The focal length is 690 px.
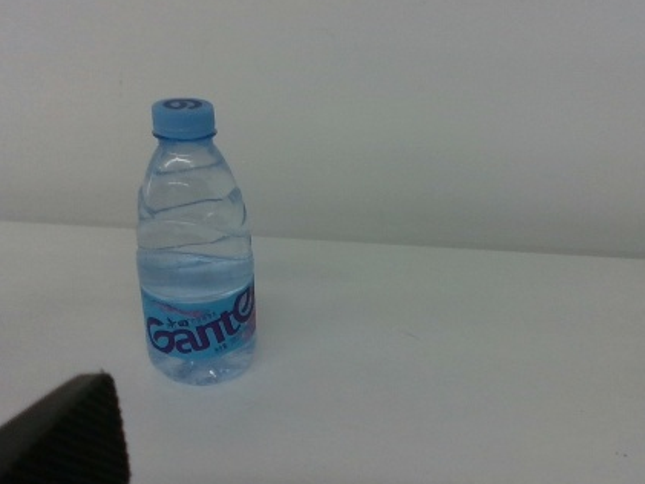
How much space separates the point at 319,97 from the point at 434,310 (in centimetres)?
21.6

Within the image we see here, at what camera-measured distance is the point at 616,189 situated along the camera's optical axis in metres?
0.620

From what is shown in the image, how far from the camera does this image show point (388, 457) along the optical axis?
378 mm

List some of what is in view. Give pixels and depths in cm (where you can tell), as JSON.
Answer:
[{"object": "water bottle", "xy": [198, 251]}, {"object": "table", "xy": [489, 349], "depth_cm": 47.2}]

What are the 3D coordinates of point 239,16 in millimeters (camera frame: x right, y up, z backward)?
(-68, 187, -580)

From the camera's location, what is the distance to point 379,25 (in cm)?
57.3

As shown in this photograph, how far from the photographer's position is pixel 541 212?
63.6 cm

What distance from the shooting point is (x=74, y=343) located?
0.463 metres

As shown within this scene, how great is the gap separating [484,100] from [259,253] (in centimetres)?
23.5

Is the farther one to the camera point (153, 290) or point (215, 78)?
point (215, 78)

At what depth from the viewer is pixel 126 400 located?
41.3cm

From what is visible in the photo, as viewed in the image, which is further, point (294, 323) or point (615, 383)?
point (294, 323)

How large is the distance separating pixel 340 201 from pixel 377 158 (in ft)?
0.178

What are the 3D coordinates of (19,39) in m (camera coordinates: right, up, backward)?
(-0.257, 0.172, -0.604)

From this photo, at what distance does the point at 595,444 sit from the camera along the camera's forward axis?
39.0 cm

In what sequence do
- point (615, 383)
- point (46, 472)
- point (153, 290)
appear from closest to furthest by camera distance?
point (46, 472) → point (153, 290) → point (615, 383)

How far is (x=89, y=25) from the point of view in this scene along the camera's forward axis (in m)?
0.595

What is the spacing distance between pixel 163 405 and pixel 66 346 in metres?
0.093
